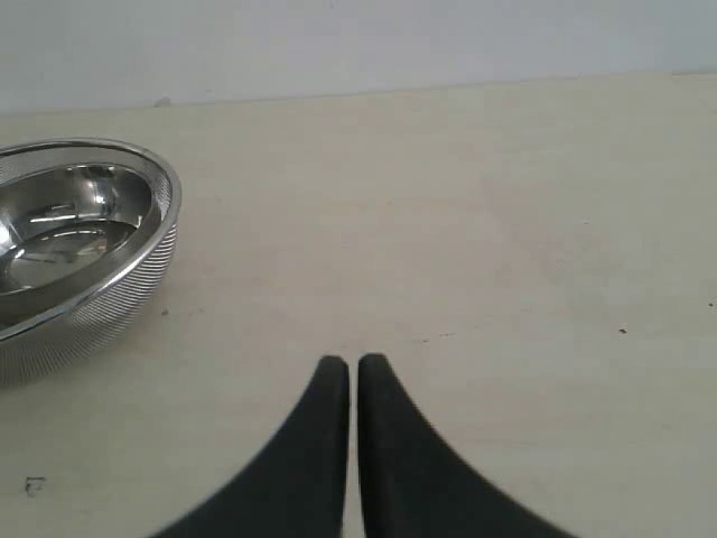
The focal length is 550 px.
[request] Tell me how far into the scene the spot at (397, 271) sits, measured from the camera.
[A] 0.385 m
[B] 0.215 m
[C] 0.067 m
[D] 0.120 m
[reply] A
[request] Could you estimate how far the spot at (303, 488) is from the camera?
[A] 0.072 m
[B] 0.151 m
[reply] A
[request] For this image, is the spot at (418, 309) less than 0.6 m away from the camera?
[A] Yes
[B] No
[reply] A
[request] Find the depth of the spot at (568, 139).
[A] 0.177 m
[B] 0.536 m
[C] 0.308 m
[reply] B
